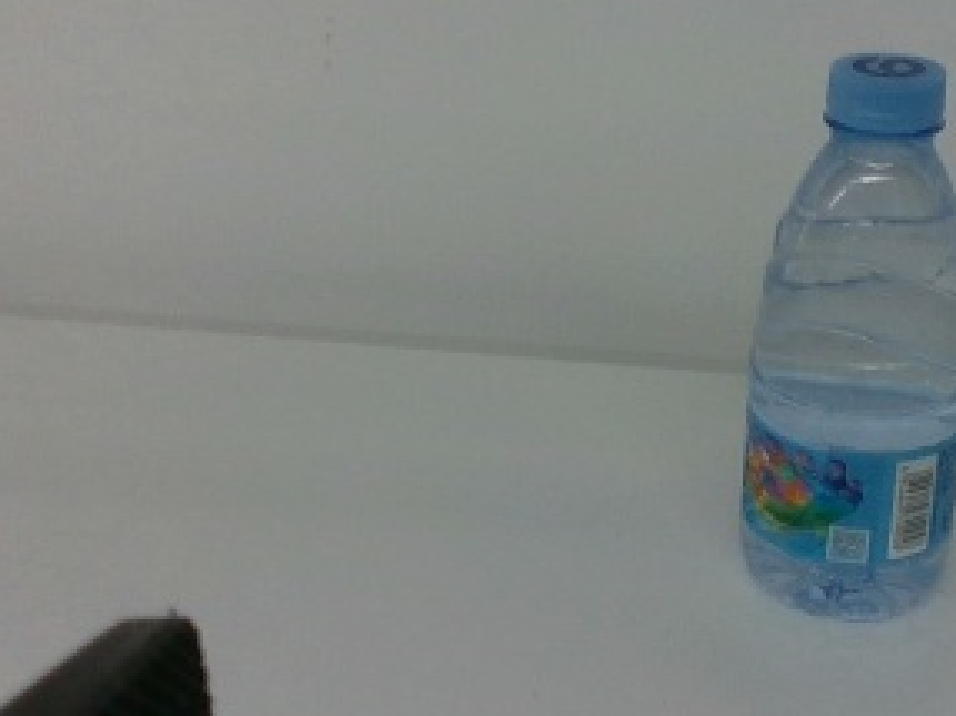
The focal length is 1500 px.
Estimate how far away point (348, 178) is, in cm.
66.9
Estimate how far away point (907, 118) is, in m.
0.43
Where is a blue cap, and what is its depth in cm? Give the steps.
Pixel: (881, 88)
Opposite edges: (827, 94), (944, 94)
Apparent size = 944 - 827 = 117 px
True size: about 3.4 cm
Depth = focal length * true size / apparent size = 1500 * 3.4 / 117 = 43.6 cm
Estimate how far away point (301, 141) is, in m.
0.66
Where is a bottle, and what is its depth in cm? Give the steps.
Pixel: (867, 304)
Opposite edges: (845, 618), (881, 56)
Apparent size = sqrt((881 - 845)^2 + (618 - 56)^2) = 563 px
True size: about 17.3 cm
Depth = focal length * true size / apparent size = 1500 * 17.3 / 563 = 46.1 cm
